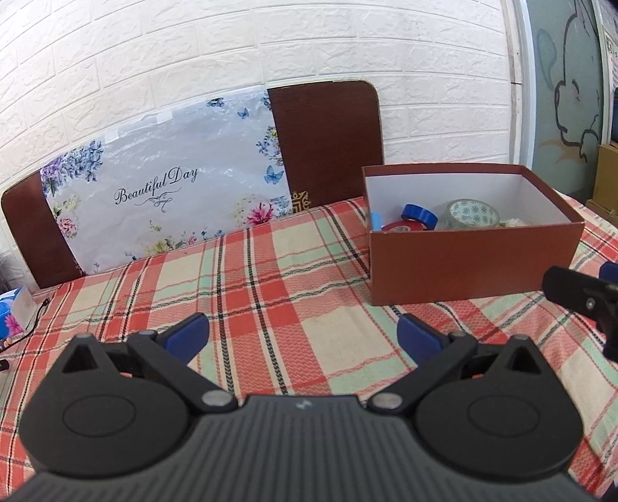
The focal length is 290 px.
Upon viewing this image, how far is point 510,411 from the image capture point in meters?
0.04

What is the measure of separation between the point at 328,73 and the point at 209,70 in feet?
0.70

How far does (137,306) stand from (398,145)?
57.5cm

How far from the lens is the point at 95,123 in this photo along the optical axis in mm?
383

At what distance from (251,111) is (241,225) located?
0.21m

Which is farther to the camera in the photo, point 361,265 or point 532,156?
point 532,156

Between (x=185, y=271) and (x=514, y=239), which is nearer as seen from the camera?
(x=514, y=239)

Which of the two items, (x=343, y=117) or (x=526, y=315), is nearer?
(x=526, y=315)

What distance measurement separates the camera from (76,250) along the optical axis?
17.97 inches

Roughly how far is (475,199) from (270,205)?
36.0 centimetres

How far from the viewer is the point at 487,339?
0.24 m

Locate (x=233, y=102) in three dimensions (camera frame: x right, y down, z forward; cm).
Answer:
(-11.3, -24.4, 42.7)

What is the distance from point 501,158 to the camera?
65.1 centimetres

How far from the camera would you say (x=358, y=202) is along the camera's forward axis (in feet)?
1.73

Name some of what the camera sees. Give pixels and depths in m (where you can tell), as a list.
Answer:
- brown cardboard box (475,266): 0.264 m
- blue tape roll (418,216): 0.380 m
- red tape roll (401,227)
- clear patterned tape roll (473,213)

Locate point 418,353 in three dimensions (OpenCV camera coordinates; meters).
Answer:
(0.050, 0.044, 0.109)

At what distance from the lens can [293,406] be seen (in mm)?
58

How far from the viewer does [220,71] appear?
0.41 metres
